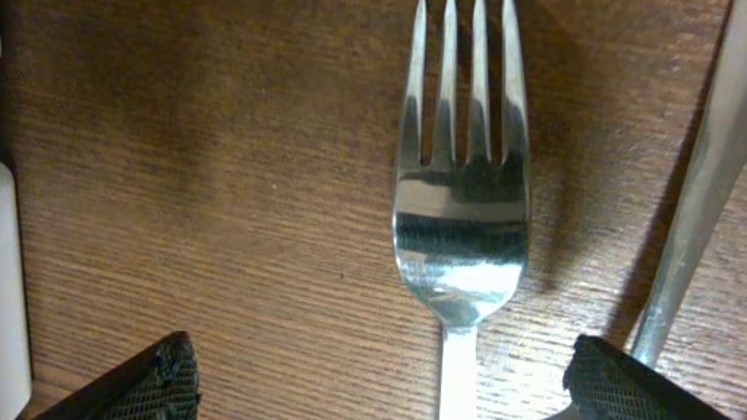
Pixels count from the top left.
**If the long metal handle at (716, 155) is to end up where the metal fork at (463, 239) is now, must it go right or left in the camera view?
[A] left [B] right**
[A] left

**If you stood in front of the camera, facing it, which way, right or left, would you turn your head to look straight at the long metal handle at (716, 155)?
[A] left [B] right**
[A] left

